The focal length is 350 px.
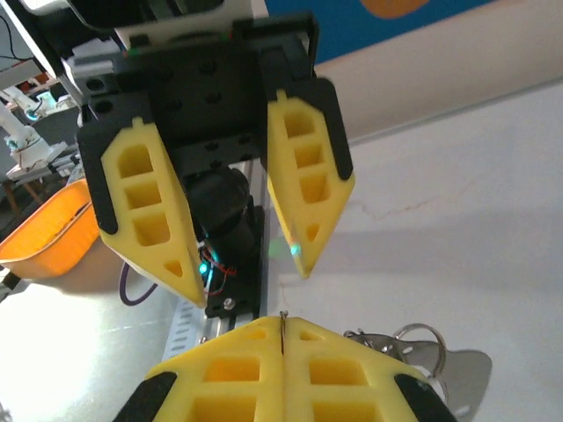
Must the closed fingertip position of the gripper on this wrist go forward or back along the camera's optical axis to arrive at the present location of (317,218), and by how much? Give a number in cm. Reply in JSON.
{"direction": "forward", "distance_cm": 2.6}

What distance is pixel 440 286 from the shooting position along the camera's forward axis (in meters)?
0.350

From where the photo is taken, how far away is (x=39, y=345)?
0.485 m

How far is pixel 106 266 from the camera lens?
0.582 metres

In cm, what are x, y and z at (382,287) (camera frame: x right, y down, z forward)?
(11.1, 8.2, 37.3)

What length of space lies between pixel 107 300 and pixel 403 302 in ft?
1.366

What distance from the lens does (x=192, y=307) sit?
44.4 cm

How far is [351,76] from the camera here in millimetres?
644

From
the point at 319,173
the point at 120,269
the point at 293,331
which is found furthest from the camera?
the point at 120,269

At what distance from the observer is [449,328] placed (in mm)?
314

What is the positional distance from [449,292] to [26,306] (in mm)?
641

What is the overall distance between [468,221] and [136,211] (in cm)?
39.5

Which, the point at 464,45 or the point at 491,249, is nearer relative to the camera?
the point at 491,249

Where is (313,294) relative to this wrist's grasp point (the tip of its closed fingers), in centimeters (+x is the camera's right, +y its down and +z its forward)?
(3.7, 6.2, 30.2)

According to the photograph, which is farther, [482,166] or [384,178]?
[384,178]

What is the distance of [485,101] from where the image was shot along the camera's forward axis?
1.973 ft

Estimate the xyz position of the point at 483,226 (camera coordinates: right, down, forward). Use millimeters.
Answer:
(231, 18, 389)

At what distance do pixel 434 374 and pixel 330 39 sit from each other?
54.0cm

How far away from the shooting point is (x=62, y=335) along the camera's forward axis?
1.592ft

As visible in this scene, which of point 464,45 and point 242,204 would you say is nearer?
point 242,204

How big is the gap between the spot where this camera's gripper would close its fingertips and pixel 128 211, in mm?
62

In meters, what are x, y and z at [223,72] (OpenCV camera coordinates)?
(-0.022, -0.053, 0.132)

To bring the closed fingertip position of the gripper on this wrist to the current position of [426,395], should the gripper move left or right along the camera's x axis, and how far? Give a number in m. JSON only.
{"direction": "right", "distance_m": 0.024}

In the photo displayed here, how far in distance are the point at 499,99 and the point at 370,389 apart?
67.3 centimetres

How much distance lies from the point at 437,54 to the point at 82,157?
2.205 feet

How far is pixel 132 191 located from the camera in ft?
0.373

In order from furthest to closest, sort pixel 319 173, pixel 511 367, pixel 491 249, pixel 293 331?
pixel 491 249 → pixel 511 367 → pixel 319 173 → pixel 293 331
